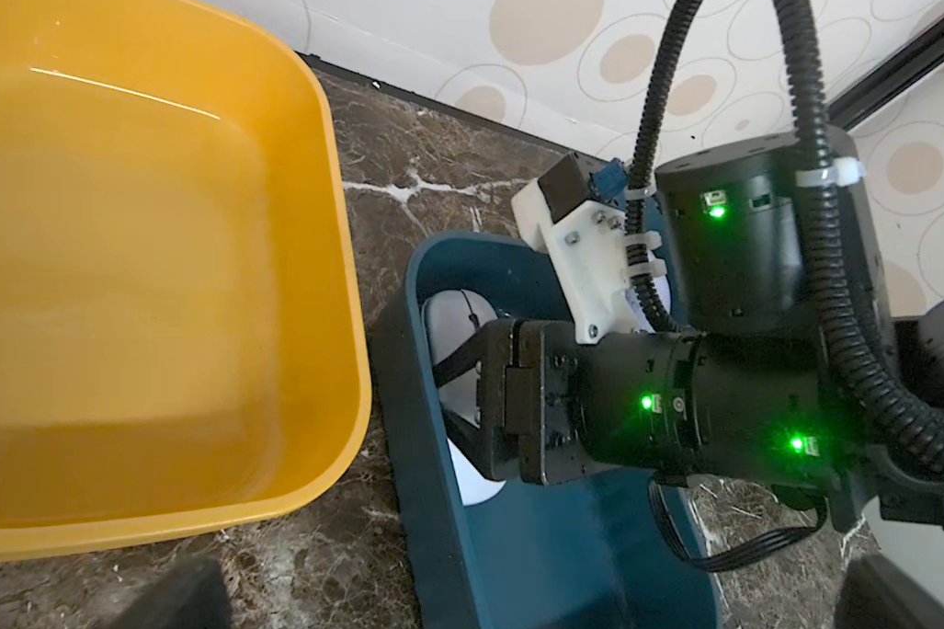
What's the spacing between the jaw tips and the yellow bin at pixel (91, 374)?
approximately 244 mm
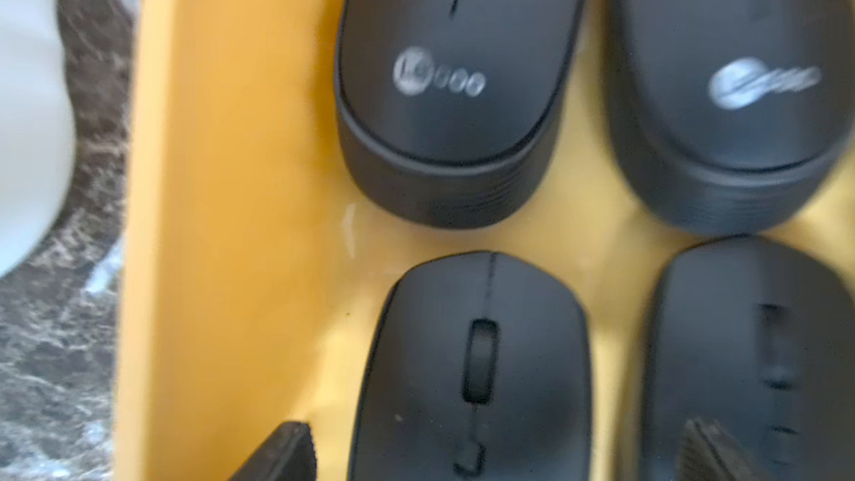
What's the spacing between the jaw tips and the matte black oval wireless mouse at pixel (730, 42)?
approximately 95 mm
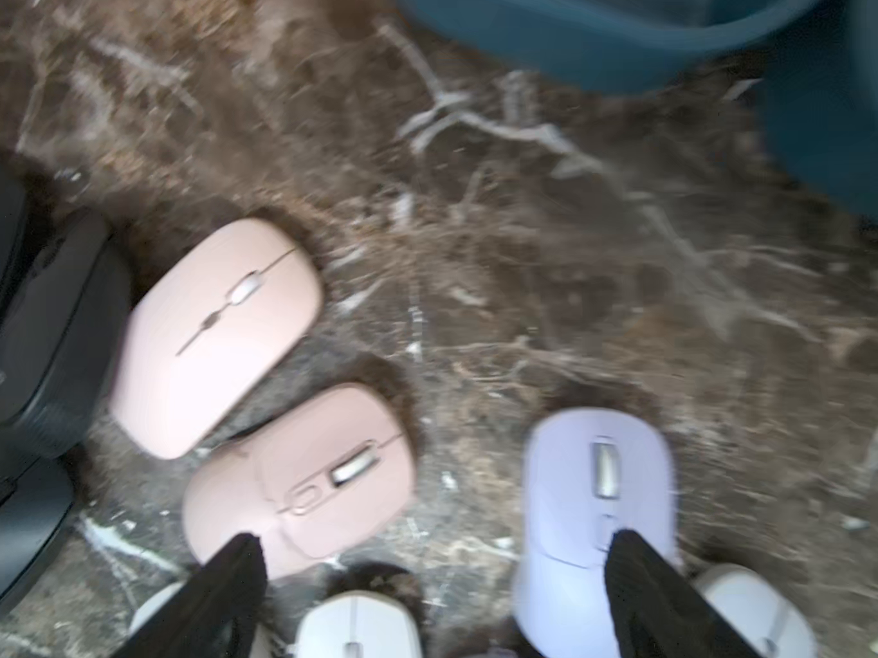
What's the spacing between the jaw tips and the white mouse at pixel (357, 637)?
approximately 128 mm
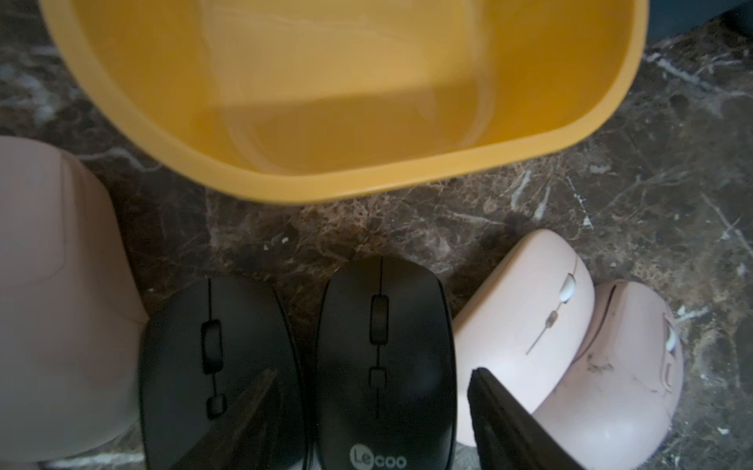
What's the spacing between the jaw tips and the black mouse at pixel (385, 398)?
approximately 7 mm
